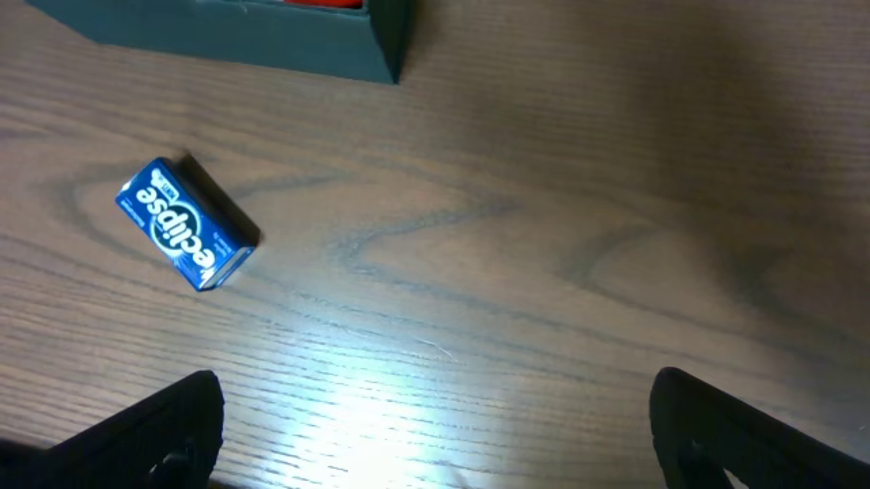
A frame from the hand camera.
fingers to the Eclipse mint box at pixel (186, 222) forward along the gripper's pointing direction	6.3 in.
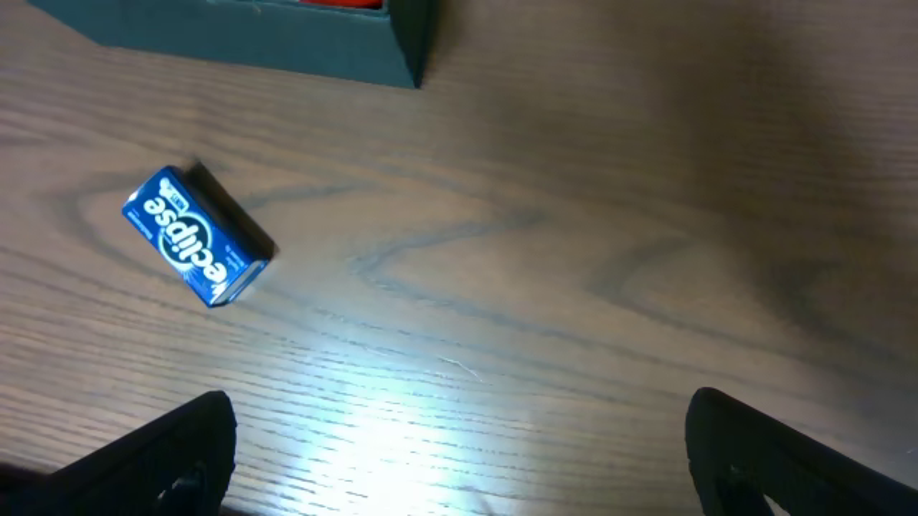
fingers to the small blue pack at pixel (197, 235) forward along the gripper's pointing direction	6.3 in.
